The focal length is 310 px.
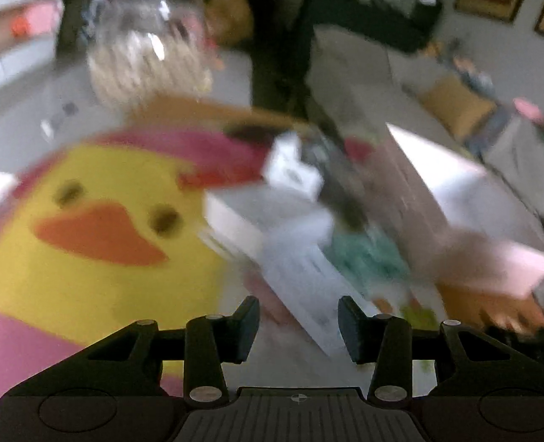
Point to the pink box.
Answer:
[444,210]

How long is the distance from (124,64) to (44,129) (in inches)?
7.94

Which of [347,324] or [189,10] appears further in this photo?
[189,10]

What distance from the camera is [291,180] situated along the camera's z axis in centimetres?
26.0

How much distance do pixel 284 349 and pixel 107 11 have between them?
668 mm

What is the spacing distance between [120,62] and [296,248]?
535 mm

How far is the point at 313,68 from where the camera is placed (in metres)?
1.854

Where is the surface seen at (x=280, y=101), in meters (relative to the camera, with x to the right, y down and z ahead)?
(0.044, -0.781, 1.951)

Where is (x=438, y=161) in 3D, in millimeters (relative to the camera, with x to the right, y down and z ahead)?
(234, -85, 394)

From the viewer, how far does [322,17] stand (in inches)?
71.52

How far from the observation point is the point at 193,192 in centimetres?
26.0

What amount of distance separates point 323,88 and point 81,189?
1.562m

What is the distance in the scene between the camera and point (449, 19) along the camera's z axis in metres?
1.722

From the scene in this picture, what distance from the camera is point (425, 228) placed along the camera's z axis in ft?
0.799

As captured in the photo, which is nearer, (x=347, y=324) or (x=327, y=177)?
(x=347, y=324)

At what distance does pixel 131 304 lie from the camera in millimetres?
168

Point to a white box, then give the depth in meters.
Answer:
(297, 252), 0.243 meters

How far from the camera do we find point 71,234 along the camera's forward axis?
187 millimetres

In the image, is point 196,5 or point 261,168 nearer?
point 261,168
